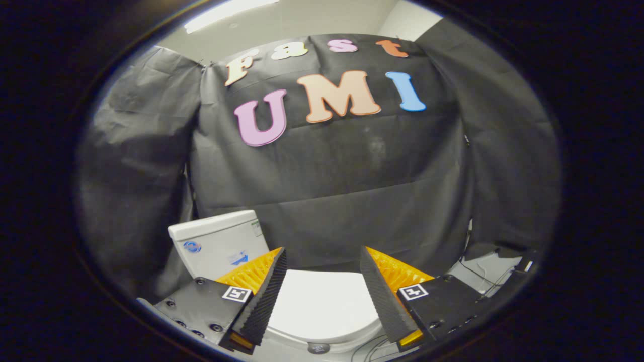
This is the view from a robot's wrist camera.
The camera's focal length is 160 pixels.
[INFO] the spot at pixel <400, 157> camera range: 0.64 meters.
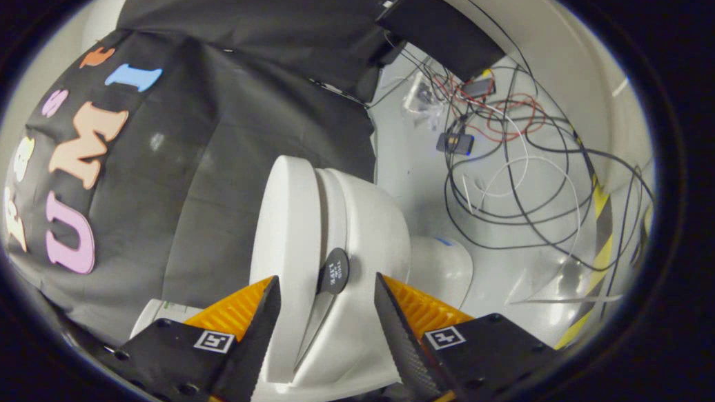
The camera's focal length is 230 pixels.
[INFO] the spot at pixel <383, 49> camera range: 0.70 meters.
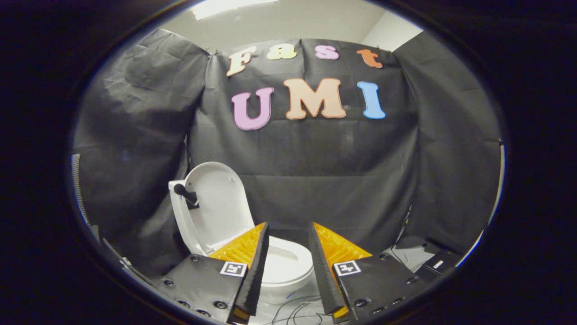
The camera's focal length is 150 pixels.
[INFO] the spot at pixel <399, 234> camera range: 0.72 meters.
